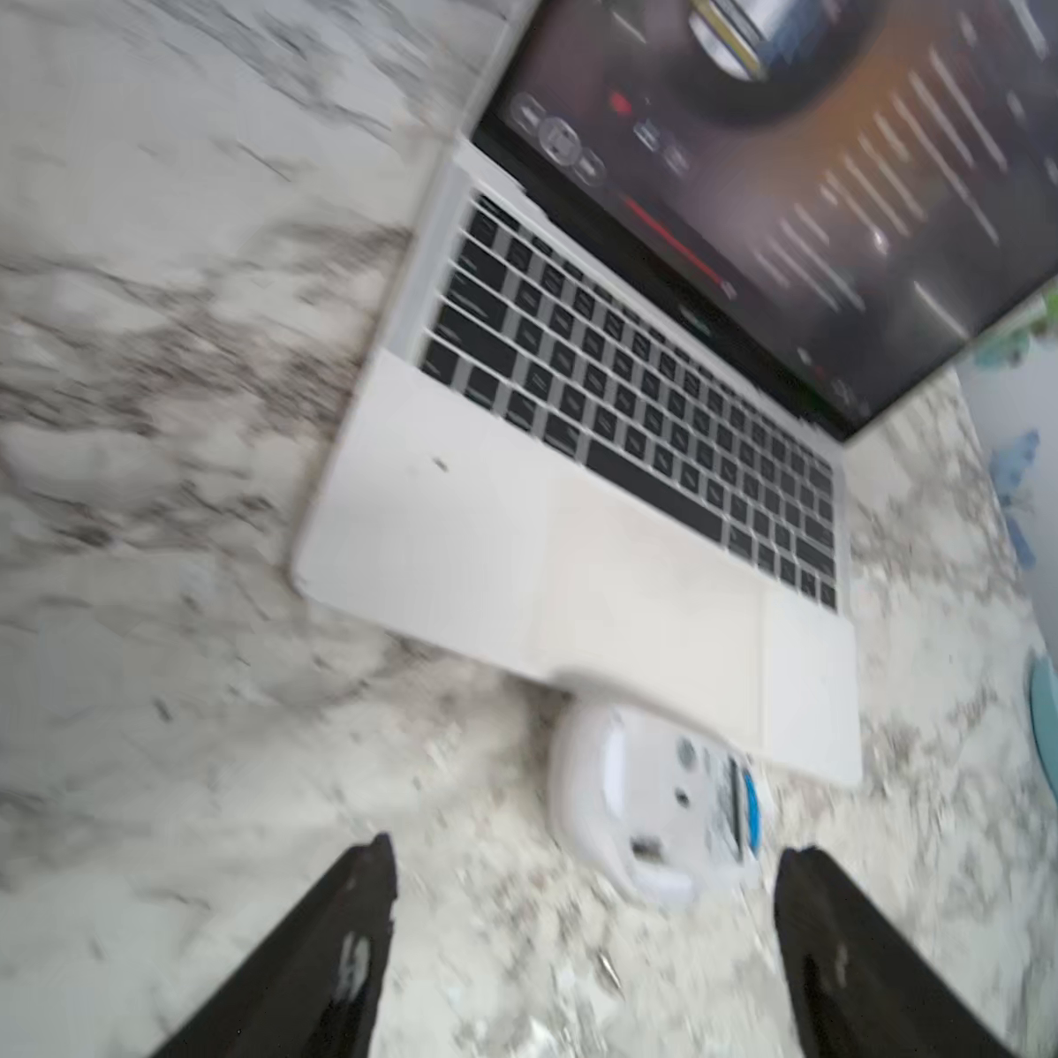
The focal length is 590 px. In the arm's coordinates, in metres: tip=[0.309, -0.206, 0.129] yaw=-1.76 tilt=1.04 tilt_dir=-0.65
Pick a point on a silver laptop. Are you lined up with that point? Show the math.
Silver laptop: at (748, 199)
Going straight down, the gripper lands at: (351, 847)
Offset right in the picture ≈ 0.118 m
Offset up in the picture ≈ 0.260 m
Picture right, in the arm's axes = (cos(yaw), sin(yaw)) = (cos(-1.76), sin(-1.76)) = (-0.188, -0.982)
Picture up, in the arm's axes = (-sin(yaw), cos(yaw)) = (0.982, -0.188)
Move = offset right × picture right + offset up × picture up = 0.118 × (-0.188, -0.982) + 0.260 × (0.982, -0.188) = (0.233, -0.165) m
New position = tip + move = (0.309, -0.206) + (0.233, -0.165) = (0.542, -0.371) m
Distance to move = √(0.233² + (-0.165)²) = 0.286 m
Lined up (within 0.02 m)? 0.286 ≥ 0.02, so no
